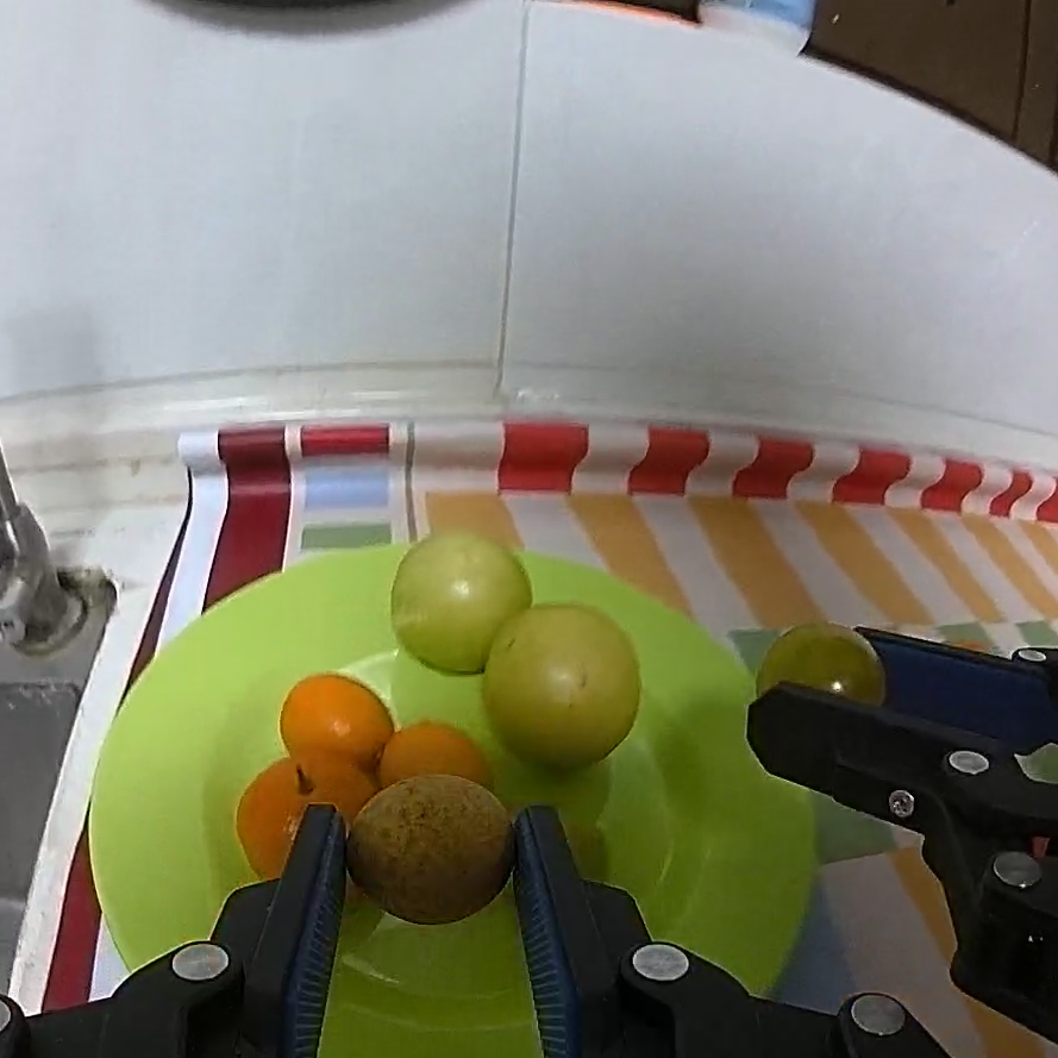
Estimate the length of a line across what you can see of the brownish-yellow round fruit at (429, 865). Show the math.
Actual size: about 2.5 cm
Edges: (429, 775), (429, 924)
Apparent size = 924 - 775 = 149 px
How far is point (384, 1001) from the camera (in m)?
0.169
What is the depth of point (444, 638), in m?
0.242
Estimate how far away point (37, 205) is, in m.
0.258
